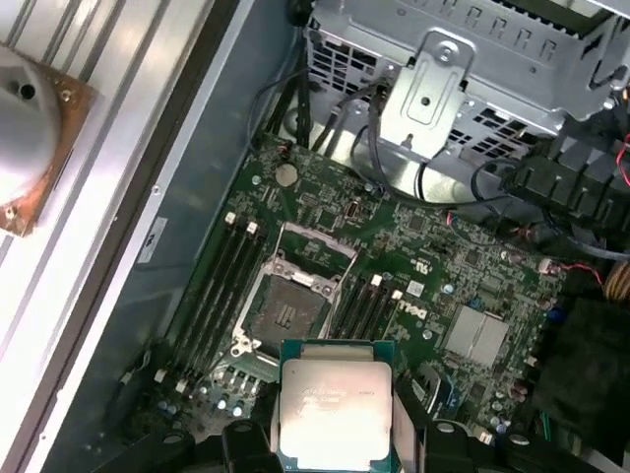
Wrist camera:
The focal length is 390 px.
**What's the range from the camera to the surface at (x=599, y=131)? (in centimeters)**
26.7

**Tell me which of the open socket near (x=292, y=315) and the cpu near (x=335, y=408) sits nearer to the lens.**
cpu

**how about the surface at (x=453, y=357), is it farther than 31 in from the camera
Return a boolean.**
False

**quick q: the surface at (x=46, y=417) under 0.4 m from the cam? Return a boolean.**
True

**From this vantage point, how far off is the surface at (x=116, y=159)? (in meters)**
0.371

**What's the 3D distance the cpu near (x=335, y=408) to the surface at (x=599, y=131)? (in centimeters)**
26.4

